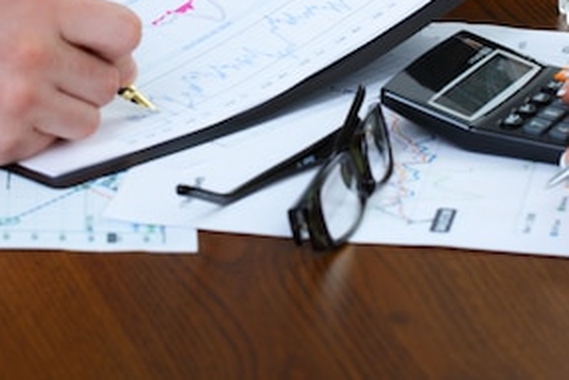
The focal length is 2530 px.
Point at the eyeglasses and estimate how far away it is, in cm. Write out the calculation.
Pixel: (332, 181)
Edges: (182, 195), (390, 145)
Size in the image = sqrt((390 - 182)**2 + (195 - 145)**2) = 214 px
Real size ~ 8.8 cm
Distance from the camera = focal length * real size / size in the image = 2530 * 8.8 / 214 = 104.0 cm
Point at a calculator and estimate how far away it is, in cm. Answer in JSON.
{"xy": [488, 101], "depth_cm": 109.9}
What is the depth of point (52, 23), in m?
1.07
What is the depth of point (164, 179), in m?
1.06
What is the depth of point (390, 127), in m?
1.11
